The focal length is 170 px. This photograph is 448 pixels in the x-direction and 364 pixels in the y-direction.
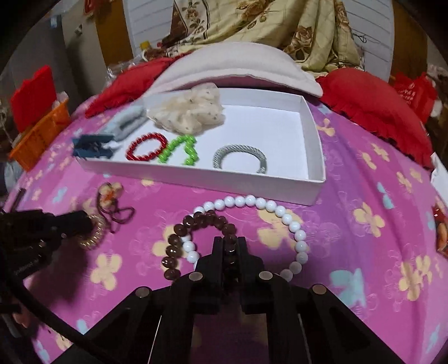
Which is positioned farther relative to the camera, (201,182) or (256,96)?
(256,96)

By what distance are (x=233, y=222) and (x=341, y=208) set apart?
0.343 feet

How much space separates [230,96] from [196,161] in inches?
6.63

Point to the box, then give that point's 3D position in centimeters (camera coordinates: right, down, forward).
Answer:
(196,179), at (-2.7, -1.8, 15.6)

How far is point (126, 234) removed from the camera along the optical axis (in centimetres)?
14.2

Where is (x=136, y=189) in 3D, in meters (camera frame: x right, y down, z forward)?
(-0.100, -0.011, 0.177)

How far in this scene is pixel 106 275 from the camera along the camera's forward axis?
11.7 cm

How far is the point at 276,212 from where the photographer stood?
0.141 metres

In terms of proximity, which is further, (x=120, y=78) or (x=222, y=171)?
(x=120, y=78)

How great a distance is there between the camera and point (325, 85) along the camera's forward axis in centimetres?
29.8

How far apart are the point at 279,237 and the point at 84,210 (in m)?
0.225

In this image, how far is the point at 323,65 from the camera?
568 mm

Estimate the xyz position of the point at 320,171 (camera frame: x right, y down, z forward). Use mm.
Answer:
(82, -23, 132)

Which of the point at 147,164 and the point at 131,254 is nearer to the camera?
the point at 131,254

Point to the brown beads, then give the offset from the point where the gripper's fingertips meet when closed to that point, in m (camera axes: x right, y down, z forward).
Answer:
(196, 224), offset (-0.025, -0.016, 0.010)

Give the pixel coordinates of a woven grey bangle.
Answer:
(238, 158)

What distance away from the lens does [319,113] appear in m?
0.251

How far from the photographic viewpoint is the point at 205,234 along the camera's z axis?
5.43 inches

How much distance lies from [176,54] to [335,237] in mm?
934

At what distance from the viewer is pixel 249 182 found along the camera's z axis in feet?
0.458

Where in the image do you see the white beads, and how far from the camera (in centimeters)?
(269,207), 14.3 centimeters
